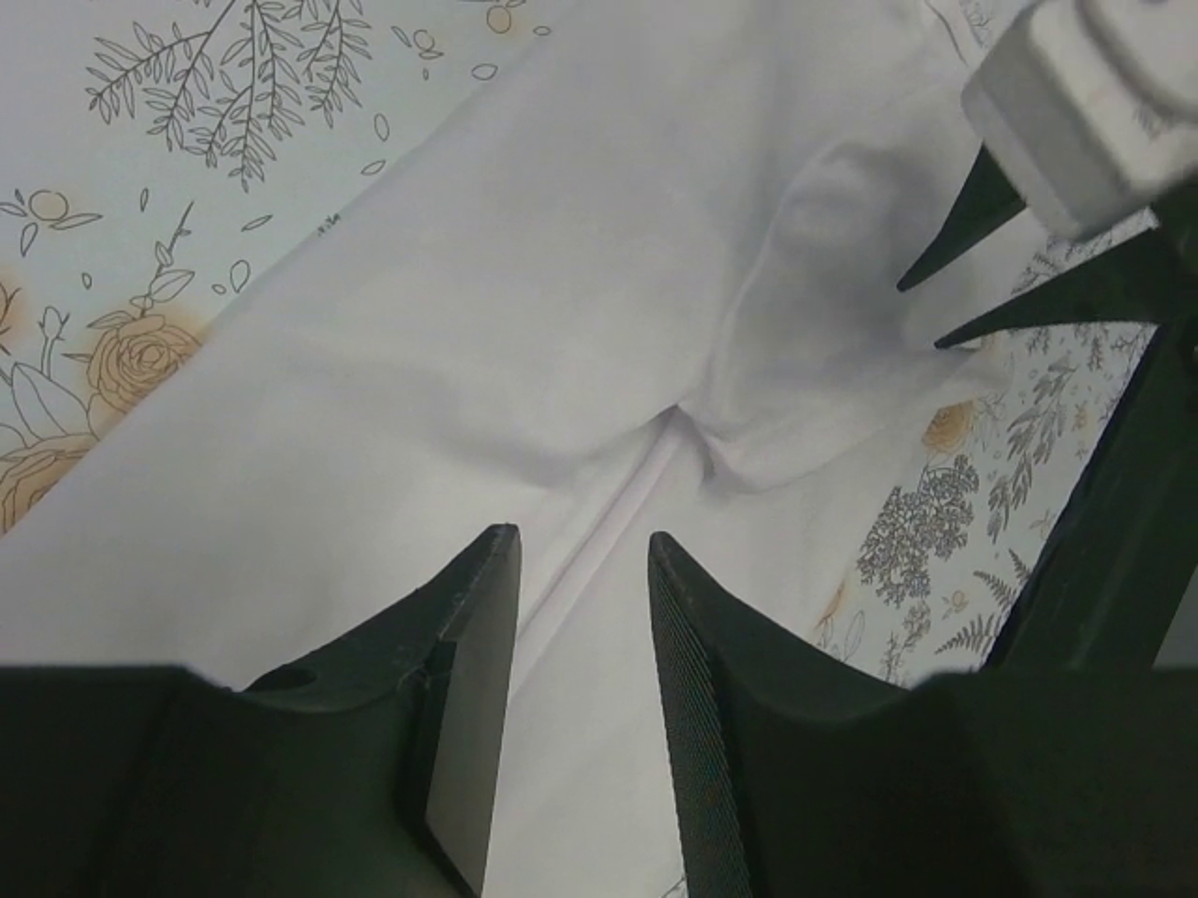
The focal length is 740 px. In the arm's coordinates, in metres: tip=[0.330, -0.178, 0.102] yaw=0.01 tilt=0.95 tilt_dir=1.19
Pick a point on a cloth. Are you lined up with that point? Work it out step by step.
Cloth: pixel (676, 216)
Spot straight below the gripper: (447, 507)
Offset right in the picture ≈ 0.082 m
Offset up in the picture ≈ 0.099 m
Picture right, in the arm's axes = (cos(yaw), sin(yaw)) = (cos(0.01), sin(0.01)) = (1.000, 0.010)
Picture up, in the arm's axes = (-sin(yaw), cos(yaw)) = (-0.010, 1.000)
Move = offset right × picture right + offset up × picture up = 0.082 × (1.000, 0.010) + 0.099 × (-0.010, 1.000) = (0.081, 0.100) m
Goal = tip + move = (0.330, -0.178) + (0.081, 0.100) = (0.411, -0.078) m
Distance to move = √(0.081² + 0.100²) = 0.129 m
Lined up (within 0.02 m)? 0.129 ≥ 0.02, so no
